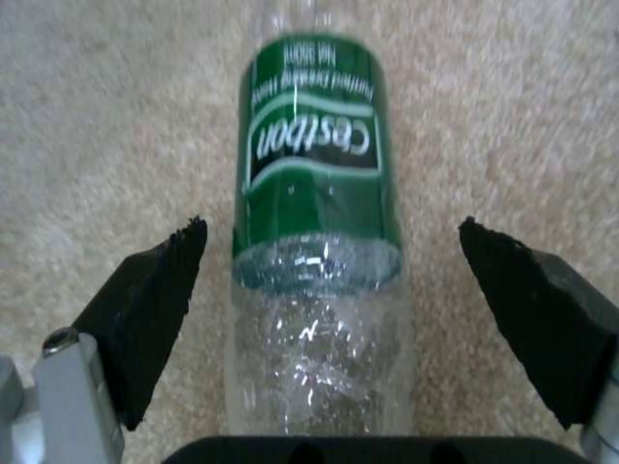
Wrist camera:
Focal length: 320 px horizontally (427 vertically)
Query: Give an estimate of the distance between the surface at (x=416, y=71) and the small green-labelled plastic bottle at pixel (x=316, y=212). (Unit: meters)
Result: 0.118 meters
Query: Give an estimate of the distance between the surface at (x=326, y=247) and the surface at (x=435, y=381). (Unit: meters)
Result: 0.070 meters
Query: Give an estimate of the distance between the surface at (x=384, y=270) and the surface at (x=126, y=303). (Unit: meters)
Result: 0.073 meters
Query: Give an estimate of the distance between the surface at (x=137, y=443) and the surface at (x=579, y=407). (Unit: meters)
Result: 0.154 meters
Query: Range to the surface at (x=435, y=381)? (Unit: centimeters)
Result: 12.7 centimeters
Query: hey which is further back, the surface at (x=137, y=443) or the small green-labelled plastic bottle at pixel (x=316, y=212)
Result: The surface at (x=137, y=443)
